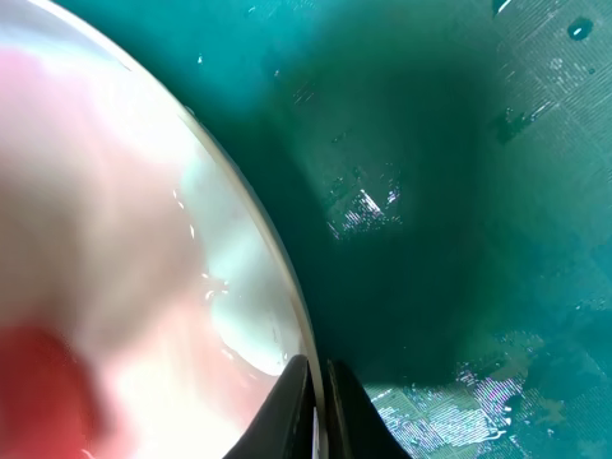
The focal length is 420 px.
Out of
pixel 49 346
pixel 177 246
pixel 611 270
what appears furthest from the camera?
pixel 49 346

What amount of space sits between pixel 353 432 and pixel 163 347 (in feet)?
0.22

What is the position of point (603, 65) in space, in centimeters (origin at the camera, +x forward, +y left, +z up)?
(6.9, -5.1, 2.8)

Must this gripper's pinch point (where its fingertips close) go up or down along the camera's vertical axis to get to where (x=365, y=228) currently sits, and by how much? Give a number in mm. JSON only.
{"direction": "up", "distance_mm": 35}

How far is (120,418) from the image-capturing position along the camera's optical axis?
0.12 metres

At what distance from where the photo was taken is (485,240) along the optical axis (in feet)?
0.27

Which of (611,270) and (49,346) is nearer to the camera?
(611,270)

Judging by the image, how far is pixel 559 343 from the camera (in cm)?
8.3

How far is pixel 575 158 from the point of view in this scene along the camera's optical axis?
74mm

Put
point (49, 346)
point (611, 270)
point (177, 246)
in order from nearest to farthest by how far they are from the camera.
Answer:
point (611, 270) < point (177, 246) < point (49, 346)

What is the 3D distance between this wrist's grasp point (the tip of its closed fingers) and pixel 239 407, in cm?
2.7

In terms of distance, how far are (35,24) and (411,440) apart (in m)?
0.13

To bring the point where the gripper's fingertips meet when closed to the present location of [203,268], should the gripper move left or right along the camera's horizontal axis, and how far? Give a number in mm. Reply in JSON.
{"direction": "left", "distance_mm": 27}

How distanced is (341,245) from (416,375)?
35 mm

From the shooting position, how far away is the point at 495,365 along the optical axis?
0.09m

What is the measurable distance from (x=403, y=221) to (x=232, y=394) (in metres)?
0.06

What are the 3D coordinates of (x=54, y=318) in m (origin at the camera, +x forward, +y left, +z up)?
(0.120, 0.072, -0.025)

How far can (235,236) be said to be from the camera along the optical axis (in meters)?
0.10

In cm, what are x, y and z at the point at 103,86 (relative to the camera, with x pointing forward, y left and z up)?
(9.8, 4.7, 3.4)

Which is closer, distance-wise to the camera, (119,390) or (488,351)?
(488,351)

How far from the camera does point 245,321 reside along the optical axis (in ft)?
0.33

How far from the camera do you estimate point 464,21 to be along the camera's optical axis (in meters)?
0.07

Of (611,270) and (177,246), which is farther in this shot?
(177,246)

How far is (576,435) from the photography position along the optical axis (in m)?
0.09

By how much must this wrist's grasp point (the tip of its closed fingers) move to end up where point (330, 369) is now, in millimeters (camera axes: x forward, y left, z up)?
(-9, -3, 6)

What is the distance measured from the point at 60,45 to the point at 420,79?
8.4cm

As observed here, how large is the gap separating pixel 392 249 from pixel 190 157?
50 mm
